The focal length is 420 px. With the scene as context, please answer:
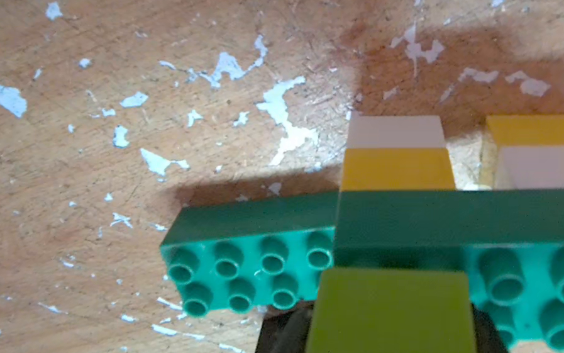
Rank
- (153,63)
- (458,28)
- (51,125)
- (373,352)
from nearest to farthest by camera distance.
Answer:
(373,352) < (458,28) < (153,63) < (51,125)

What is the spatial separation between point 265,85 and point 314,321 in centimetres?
8.1

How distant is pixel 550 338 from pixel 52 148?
0.171 metres

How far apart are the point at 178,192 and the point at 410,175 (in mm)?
97

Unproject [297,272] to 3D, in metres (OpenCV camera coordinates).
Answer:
(0.008, 0.031, 0.162)

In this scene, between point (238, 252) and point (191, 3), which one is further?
point (238, 252)

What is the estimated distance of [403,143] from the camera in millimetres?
125

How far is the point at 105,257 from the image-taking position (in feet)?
0.670

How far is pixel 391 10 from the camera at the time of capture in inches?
4.80

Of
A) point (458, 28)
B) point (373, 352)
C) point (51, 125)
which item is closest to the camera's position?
point (373, 352)

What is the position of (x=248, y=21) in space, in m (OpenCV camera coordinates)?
(-0.010, -0.046, 0.134)

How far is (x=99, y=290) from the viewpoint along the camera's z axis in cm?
21.6

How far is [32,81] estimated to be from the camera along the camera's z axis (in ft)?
0.532

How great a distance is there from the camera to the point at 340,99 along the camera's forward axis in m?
0.143

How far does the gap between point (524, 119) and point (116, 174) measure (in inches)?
5.87

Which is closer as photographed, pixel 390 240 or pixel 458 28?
pixel 390 240

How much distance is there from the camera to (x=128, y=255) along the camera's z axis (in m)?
0.202

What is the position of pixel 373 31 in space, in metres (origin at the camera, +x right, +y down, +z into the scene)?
(0.029, -0.043, 0.127)

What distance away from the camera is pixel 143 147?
0.556 feet

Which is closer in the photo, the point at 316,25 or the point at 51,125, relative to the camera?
the point at 316,25

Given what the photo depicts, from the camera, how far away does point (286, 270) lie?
0.534 ft

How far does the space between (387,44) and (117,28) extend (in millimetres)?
86

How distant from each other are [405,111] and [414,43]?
2.4cm
